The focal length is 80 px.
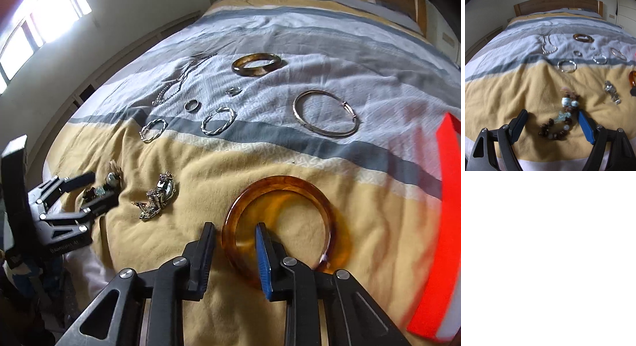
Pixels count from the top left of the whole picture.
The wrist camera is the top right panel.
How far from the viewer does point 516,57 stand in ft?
0.65

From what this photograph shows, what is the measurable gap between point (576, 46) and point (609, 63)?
0.343 ft

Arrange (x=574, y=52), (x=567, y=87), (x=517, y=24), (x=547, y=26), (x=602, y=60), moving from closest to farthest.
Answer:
(x=567, y=87) → (x=602, y=60) → (x=574, y=52) → (x=547, y=26) → (x=517, y=24)

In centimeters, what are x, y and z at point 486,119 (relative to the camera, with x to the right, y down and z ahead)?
(-11.8, 6.1, 10.5)

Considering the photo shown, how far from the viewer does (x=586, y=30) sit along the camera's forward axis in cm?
30.8

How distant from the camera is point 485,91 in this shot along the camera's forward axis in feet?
0.48

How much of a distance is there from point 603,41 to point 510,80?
0.34 meters

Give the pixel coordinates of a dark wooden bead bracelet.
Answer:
(560, 122)

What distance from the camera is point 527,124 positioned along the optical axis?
0.10 meters

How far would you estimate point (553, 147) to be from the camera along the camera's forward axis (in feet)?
0.27

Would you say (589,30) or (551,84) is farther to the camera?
(589,30)

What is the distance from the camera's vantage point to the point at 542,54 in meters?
0.19

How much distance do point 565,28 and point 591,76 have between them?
34.3cm

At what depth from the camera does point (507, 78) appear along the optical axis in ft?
0.52

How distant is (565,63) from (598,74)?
73 millimetres

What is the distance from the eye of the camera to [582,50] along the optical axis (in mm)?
193

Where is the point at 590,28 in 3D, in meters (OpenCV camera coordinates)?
(0.232, -0.342, 0.348)

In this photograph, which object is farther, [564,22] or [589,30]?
[564,22]
